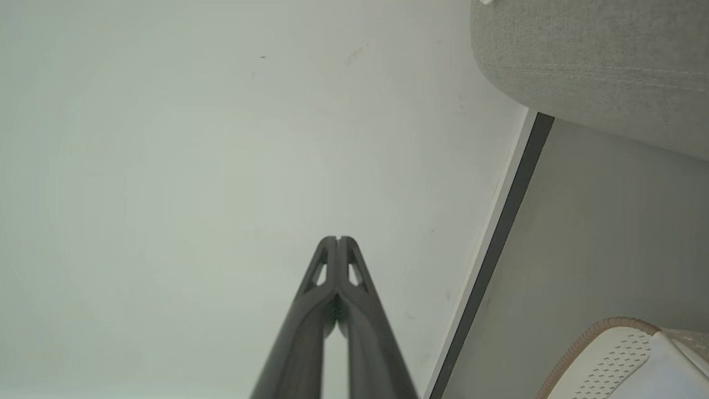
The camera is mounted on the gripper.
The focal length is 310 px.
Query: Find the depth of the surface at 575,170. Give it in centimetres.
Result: Around 59.6 centimetres.
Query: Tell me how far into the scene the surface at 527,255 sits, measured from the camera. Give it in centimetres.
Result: Somewhere near 68.9 centimetres.
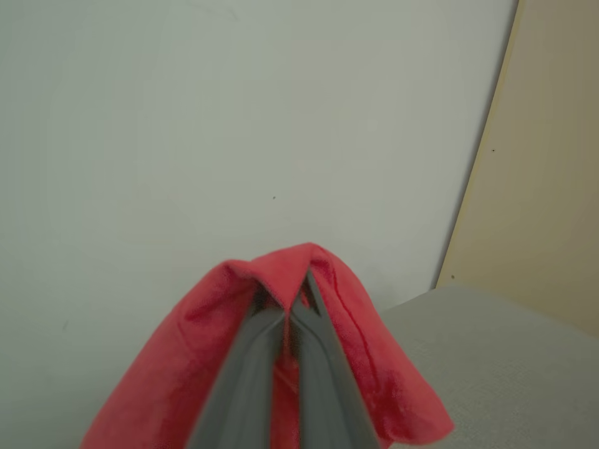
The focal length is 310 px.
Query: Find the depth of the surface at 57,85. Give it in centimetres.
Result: Around 36.3 centimetres.
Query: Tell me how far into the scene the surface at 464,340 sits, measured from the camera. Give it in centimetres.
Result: Somewhere near 44.6 centimetres.
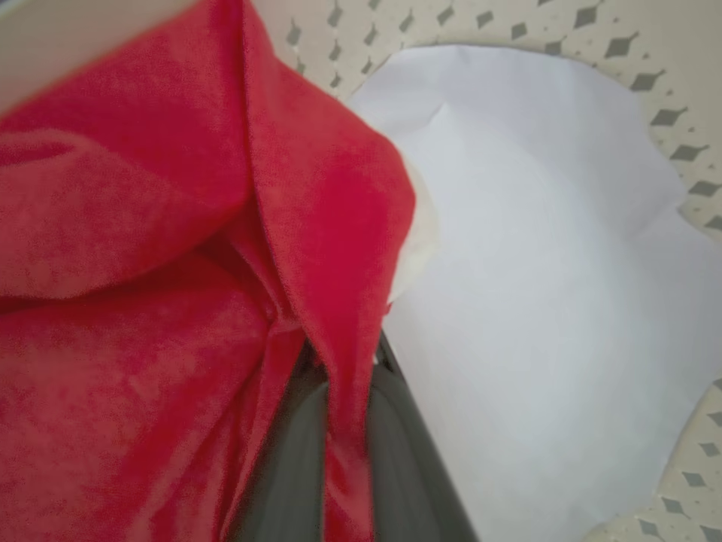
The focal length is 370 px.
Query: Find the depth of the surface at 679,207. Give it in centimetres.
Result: Around 12.1 centimetres.
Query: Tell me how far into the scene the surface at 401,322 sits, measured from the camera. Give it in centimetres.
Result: Somewhere near 15.9 centimetres.
